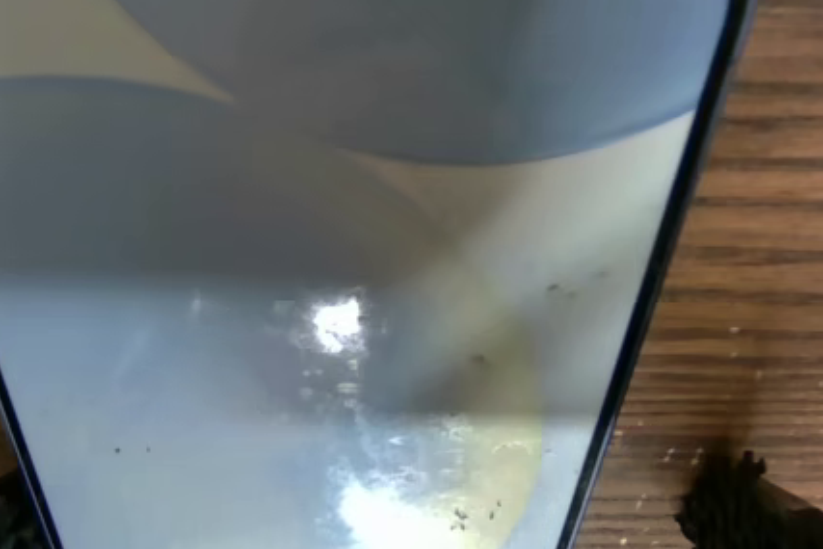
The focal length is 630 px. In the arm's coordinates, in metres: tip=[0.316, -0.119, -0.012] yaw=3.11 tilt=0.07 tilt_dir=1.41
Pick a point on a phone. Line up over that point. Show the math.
Phone: pixel (307, 155)
Spot straight below the gripper: (352, 501)
Offset right in the image ~ -0.005 m
Offset up in the image ~ 0.056 m
Image right, in the arm's axes = (cos(yaw), sin(yaw)) = (cos(3.11), sin(3.11)) = (-1.000, 0.032)
Image up, in the arm's axes = (-sin(yaw), cos(yaw)) = (-0.032, -1.000)
Move = offset right * image right + offset up * image up = -0.005 * (-1.000, 0.032) + 0.056 * (-0.032, -1.000) = (0.003, -0.056) m
Target = tip + move = (0.316, -0.119) + (0.003, -0.056) = (0.319, -0.175) m
Length of the move = sqrt(0.003**2 + (-0.056)**2) = 0.056 m
Lined up already (within 0.02 m)? 0.056 >= 0.02, so no
